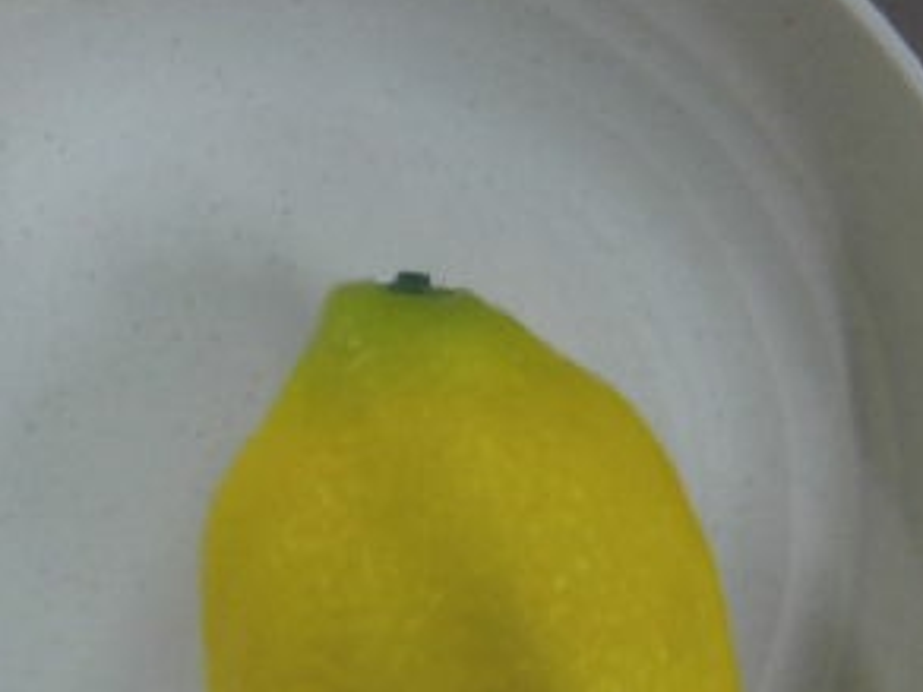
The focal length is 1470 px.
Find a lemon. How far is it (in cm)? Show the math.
Position in the image: (475, 684)
Opposite edges: (206, 683), (727, 648)
Span in the image = sqrt((727 - 206)**2 + (683 - 648)**2) = 522 px
Physical span ~ 5.8 cm
Distance from the camera = focal length * physical span / span in the image = 1470 * 5.8 / 522 = 16.3 cm
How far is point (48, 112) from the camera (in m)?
0.199
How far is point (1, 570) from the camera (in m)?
0.206
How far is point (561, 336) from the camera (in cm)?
20.9
